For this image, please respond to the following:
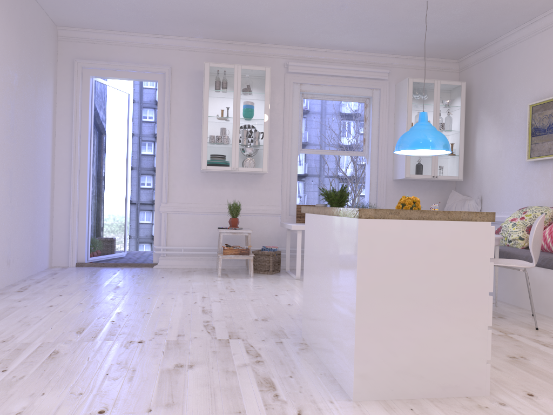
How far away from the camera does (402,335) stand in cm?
212

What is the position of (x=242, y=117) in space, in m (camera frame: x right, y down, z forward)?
(-0.41, -1.10, 5.87)

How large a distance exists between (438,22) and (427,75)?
54.4 inches

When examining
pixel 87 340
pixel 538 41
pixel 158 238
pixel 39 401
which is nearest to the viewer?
pixel 39 401

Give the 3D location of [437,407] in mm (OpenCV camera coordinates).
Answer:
(687, 856, 2048)

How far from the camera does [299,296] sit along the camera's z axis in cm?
445

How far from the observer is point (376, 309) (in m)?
2.10

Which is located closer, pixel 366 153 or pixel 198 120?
pixel 198 120

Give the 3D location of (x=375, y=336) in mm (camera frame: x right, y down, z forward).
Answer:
(435, 568, 2103)

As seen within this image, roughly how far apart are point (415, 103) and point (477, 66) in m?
0.99

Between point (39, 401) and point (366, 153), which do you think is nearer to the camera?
point (39, 401)

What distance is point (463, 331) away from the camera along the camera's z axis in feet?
7.12

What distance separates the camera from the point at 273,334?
3.13 meters

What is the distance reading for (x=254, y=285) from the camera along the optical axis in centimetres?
500

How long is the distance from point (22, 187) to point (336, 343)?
3.89 m

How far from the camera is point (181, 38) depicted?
19.9 feet

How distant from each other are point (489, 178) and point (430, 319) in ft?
14.5

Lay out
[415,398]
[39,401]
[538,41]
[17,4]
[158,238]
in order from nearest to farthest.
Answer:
[39,401]
[415,398]
[17,4]
[538,41]
[158,238]

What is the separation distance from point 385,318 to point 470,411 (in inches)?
20.1

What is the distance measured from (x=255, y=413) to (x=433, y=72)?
5.94 m

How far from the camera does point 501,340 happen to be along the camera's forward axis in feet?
10.3

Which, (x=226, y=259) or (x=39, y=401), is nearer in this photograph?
(x=39, y=401)

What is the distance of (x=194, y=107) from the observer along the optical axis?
6.16 m
